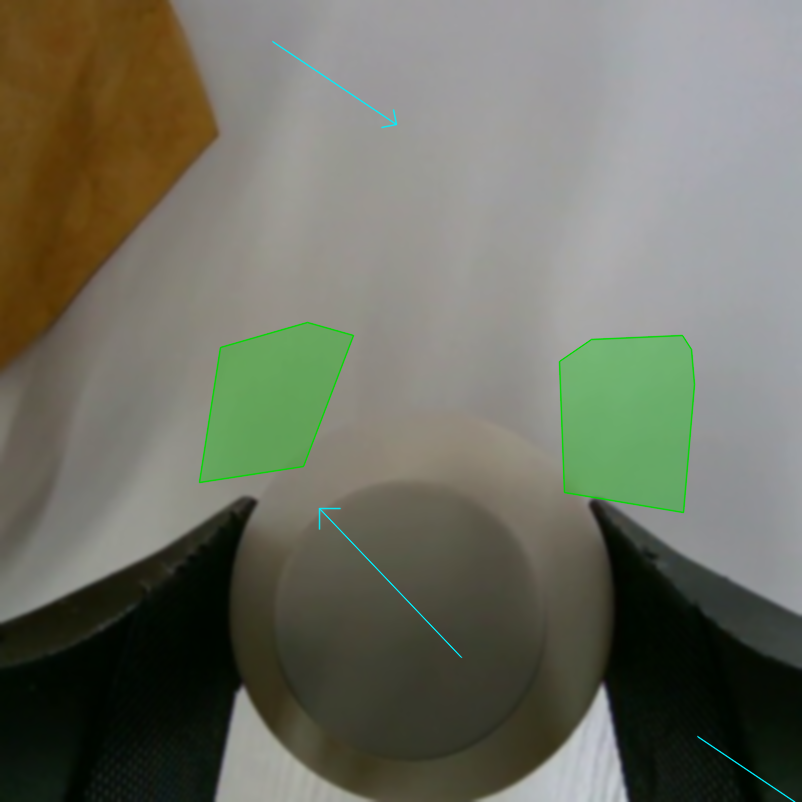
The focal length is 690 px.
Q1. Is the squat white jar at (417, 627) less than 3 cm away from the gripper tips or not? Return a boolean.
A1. false

